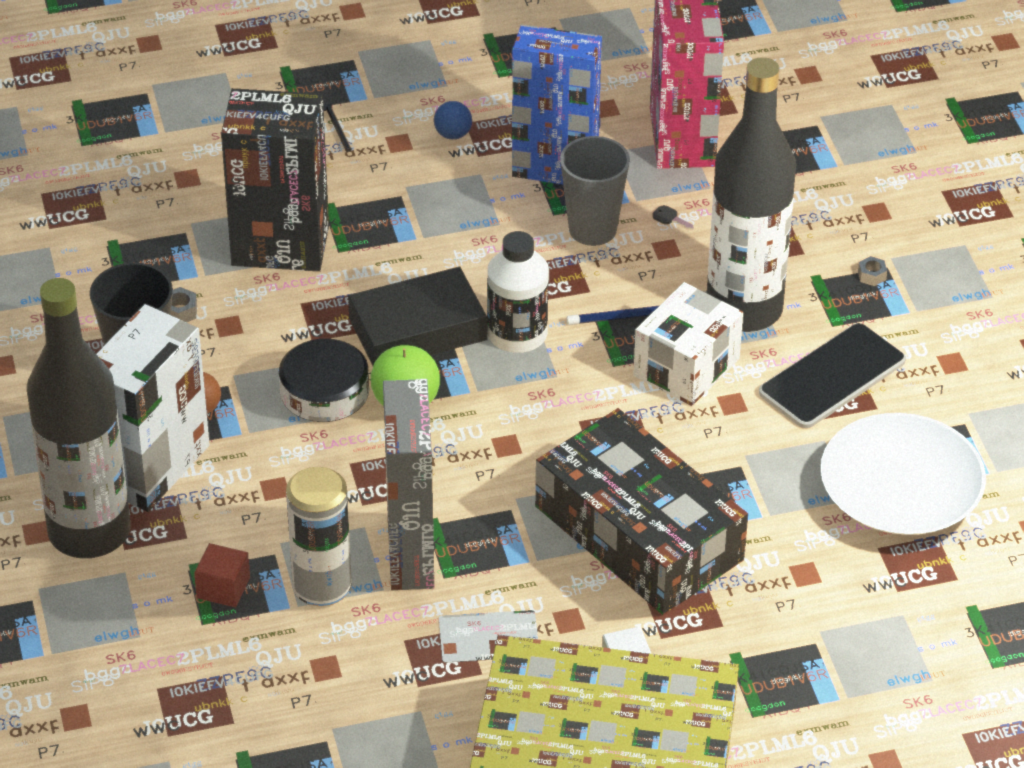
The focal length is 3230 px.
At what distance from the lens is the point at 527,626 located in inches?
113.22

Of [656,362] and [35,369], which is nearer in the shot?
[35,369]

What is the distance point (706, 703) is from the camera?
8.993 ft

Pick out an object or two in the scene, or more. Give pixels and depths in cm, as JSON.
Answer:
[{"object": "bottle", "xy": [517, 295], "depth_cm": 306.4}, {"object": "box", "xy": [641, 510], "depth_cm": 288.7}]

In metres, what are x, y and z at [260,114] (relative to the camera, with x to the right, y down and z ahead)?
(-0.241, -0.258, 3.096)

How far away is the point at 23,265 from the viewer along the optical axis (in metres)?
3.201

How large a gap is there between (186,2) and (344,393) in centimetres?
65.3

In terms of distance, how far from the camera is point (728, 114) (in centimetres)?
336.6

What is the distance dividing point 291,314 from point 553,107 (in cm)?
33.6

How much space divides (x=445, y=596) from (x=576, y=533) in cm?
13.6

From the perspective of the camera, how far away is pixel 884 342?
10.233 feet

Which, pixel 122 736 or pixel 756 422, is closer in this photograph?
pixel 122 736

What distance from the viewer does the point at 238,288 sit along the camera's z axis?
3179 mm

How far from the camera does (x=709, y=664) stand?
277.1 cm

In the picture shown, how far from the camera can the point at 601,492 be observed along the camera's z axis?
290.2 centimetres

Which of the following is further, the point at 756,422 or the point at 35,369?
the point at 756,422

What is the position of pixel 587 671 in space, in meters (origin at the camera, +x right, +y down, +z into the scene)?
(0.065, 0.246, 2.765)

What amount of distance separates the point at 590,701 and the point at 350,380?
0.460m
